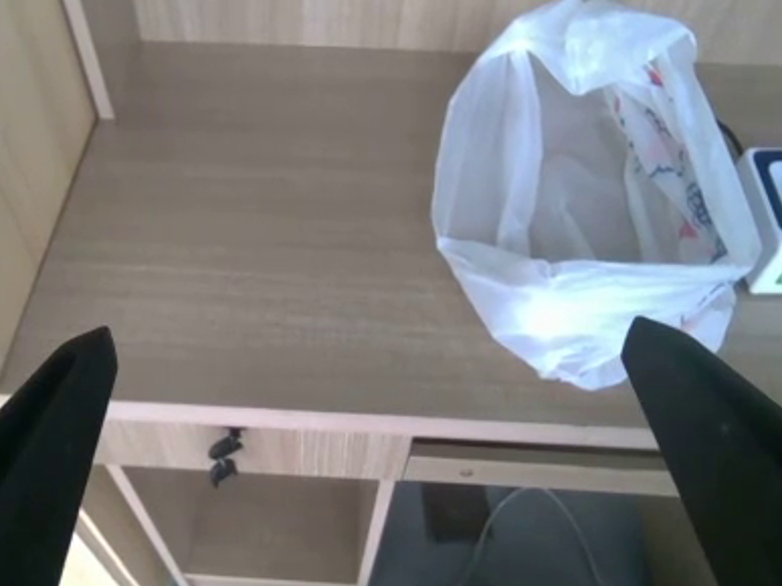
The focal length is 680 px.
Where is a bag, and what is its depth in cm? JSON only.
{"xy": [589, 203], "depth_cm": 58.9}
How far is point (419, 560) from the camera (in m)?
1.125
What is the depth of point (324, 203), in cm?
60.5
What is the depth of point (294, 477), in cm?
108.7
